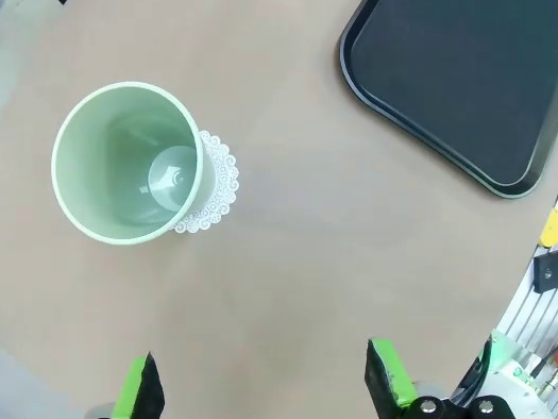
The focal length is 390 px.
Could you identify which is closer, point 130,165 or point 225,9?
point 130,165

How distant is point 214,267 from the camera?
343 millimetres

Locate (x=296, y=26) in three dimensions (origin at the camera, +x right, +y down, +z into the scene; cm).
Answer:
(1.8, -18.1, 35.2)

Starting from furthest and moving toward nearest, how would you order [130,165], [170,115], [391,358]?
[130,165] > [170,115] > [391,358]

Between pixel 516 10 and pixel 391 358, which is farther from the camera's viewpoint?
pixel 516 10

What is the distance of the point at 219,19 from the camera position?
0.345 metres

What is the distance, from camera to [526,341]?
20.84 inches

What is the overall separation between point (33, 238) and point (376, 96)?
0.362 meters

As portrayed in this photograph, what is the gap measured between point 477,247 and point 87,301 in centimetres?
39.7

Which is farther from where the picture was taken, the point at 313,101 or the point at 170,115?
the point at 313,101

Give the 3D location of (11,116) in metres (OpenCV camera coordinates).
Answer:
(-0.275, -0.101, 0.324)

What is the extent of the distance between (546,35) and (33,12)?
5.196 ft

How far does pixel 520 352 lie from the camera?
0.513 m

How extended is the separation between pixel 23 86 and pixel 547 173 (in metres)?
0.586

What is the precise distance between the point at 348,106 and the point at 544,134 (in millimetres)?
246

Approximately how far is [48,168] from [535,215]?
20.45 inches

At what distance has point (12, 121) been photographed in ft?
1.062

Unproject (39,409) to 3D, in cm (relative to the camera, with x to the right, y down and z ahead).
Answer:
(-89.3, 74.1, 110.6)

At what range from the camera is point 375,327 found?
357 millimetres

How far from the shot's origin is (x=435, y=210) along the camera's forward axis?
14.32 inches

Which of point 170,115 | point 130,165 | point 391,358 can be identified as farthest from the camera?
point 130,165

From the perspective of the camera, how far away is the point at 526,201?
1.226 feet

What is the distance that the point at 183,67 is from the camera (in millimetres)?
341
